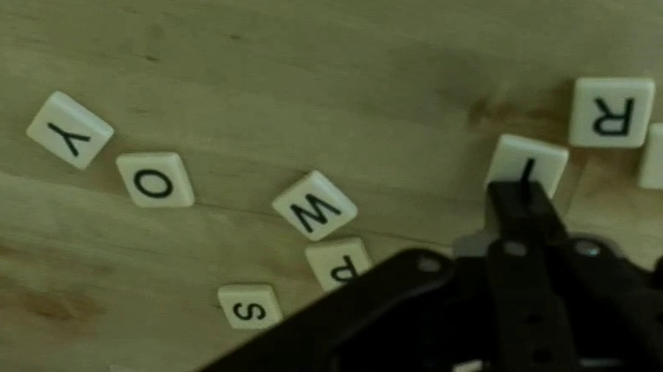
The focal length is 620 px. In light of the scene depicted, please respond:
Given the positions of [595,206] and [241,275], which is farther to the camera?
[241,275]

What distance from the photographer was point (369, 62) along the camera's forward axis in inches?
6.13

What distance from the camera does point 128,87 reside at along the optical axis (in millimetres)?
176

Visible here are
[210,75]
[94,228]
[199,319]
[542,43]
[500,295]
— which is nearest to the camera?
[500,295]

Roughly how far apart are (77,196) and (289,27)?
3.81 inches

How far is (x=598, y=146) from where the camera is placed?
15.2cm

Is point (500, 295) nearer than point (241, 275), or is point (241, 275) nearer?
point (500, 295)

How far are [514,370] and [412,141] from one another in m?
0.093

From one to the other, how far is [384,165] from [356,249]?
0.106ft

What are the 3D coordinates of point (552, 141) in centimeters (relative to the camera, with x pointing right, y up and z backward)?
(5.9, 1.2, -15.9)

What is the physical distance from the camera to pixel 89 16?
164 mm

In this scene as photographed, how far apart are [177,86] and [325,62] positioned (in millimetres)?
43

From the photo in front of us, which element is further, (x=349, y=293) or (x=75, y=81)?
(x=75, y=81)

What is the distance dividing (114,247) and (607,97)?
164 millimetres

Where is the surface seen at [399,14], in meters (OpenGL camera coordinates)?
(0.016, 0.041, -0.146)

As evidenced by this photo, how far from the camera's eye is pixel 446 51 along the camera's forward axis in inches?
5.88

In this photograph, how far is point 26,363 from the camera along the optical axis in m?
0.274

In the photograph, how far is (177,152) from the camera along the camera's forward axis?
186mm

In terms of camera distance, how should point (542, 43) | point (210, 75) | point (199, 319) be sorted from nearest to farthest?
point (542, 43), point (210, 75), point (199, 319)

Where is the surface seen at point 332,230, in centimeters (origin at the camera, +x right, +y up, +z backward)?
(0.1, -1.3, -18.9)

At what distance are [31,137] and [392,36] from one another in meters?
0.110

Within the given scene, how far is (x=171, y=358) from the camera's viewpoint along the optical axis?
0.253 metres

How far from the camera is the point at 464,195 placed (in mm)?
176
